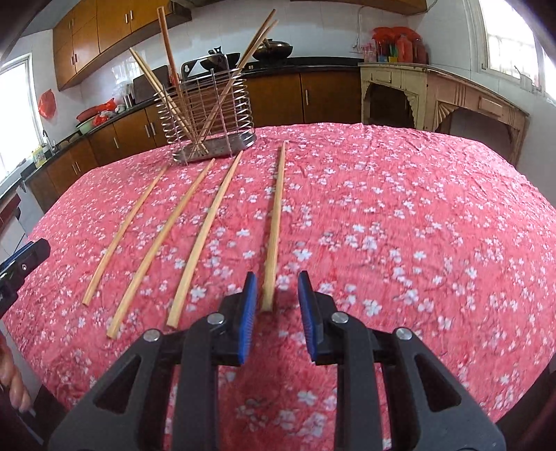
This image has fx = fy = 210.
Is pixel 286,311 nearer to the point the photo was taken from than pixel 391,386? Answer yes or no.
No

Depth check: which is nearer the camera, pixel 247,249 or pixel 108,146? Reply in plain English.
Pixel 247,249, it seems.

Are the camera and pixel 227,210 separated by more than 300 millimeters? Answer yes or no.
No

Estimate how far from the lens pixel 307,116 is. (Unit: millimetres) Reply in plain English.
The camera is 1259 millimeters from pixel 307,116.

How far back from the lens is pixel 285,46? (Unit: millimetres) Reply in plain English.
Roughly 1085 millimeters.

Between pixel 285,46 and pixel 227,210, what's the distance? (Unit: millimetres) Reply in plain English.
Around 1517 millimeters, point to point.

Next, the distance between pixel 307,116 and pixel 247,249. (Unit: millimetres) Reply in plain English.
approx 1341 millimeters

